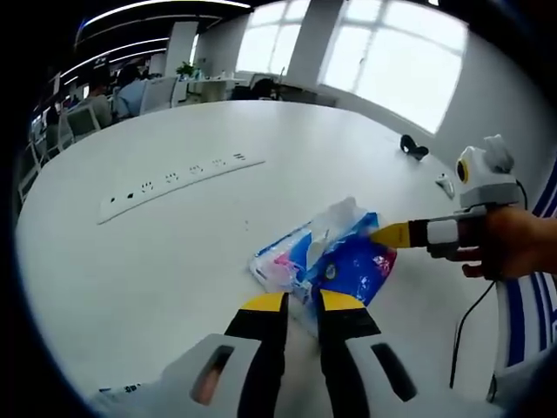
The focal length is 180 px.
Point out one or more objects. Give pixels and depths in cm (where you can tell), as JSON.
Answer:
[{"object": "recessed socket strip", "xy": [174, 177], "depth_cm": 23.0}, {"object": "white worktop", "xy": [174, 235], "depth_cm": 16.4}, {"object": "black cable", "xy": [460, 326]}]

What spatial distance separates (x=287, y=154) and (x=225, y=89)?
9.278 ft

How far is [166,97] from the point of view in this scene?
3.814ft

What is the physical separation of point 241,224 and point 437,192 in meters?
0.603

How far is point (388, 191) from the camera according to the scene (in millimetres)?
355

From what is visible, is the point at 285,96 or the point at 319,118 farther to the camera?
the point at 285,96

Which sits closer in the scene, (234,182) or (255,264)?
(255,264)

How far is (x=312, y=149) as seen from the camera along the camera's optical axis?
0.412 m

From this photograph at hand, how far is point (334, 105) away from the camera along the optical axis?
7.183 feet

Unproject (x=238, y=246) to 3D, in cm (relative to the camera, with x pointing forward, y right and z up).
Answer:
(17.8, -5.8, -3.2)

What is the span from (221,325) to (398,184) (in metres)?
0.451

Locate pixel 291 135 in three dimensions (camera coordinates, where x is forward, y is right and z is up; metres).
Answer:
(0.458, -0.013, 0.209)

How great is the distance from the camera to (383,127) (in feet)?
3.988

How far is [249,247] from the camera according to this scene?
180 mm

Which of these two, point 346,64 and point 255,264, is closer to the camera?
point 255,264

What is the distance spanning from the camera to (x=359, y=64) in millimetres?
1704

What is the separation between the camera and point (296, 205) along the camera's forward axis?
9.74 inches

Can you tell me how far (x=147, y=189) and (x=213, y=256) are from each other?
0.515 ft
